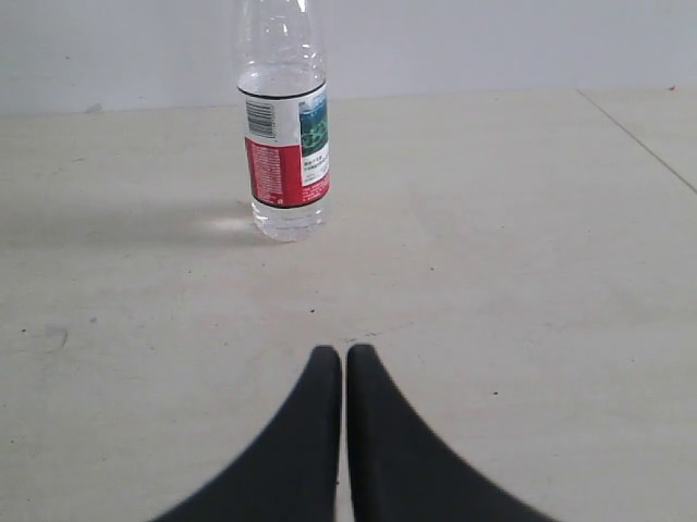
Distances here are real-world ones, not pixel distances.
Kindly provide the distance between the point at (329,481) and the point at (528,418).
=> 0.265 m
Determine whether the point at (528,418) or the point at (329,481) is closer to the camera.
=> The point at (329,481)
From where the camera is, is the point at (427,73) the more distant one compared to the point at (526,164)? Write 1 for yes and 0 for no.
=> 1
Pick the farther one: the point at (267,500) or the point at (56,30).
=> The point at (56,30)
